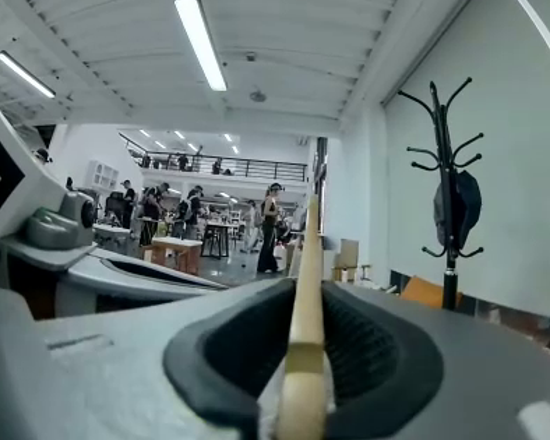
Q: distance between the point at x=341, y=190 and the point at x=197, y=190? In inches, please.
121.9 inches.

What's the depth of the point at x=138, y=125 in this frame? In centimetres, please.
336.5 centimetres.

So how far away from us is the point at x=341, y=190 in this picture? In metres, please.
3.039 metres.

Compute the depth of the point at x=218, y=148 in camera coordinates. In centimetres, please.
437.7 centimetres.

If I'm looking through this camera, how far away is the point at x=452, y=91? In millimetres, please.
928 millimetres.

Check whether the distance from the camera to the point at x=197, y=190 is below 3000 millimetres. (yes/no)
No.

